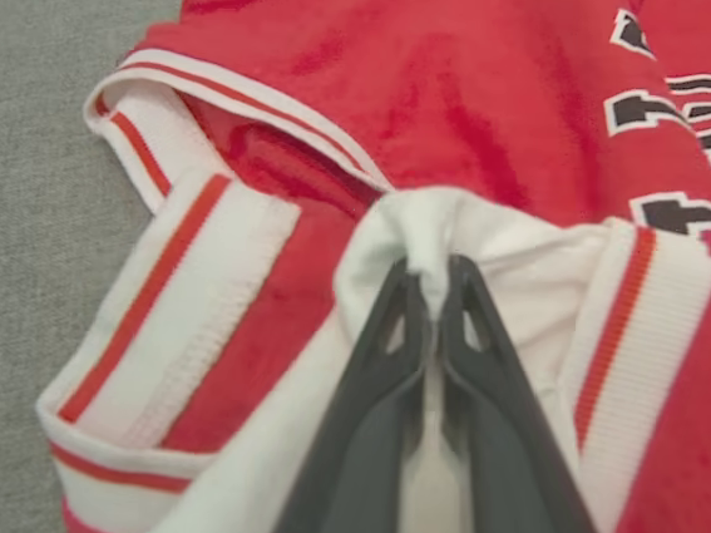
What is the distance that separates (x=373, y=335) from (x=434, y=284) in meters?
0.014

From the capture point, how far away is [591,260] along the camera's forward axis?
0.333 feet

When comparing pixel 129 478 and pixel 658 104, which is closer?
pixel 129 478

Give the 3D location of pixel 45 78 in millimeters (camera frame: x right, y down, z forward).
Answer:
(-100, -62, 205)

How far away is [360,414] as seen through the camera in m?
0.073

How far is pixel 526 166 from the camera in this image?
0.148 metres

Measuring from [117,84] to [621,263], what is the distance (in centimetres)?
14.3

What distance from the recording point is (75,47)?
21.5 cm

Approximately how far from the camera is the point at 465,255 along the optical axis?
96 millimetres

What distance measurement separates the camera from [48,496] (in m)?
0.127

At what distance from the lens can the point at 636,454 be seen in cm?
9.0

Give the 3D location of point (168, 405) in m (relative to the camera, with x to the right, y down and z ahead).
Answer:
(-0.032, 0.024, 0.111)

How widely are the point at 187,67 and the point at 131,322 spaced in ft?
0.271

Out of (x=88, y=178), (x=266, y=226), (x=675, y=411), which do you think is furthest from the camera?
(x=88, y=178)

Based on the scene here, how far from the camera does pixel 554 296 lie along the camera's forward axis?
102 millimetres

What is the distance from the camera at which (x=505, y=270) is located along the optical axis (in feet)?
0.336

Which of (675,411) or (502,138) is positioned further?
(502,138)

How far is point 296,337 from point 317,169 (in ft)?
0.191

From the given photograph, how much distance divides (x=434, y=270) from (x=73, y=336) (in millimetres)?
94

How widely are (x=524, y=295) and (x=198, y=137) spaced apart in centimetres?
10.3

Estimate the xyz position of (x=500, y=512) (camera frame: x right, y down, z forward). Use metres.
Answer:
(0.016, 0.026, 0.064)

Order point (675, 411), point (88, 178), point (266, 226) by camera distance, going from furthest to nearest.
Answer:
point (88, 178)
point (266, 226)
point (675, 411)

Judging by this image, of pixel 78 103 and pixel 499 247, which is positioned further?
pixel 78 103
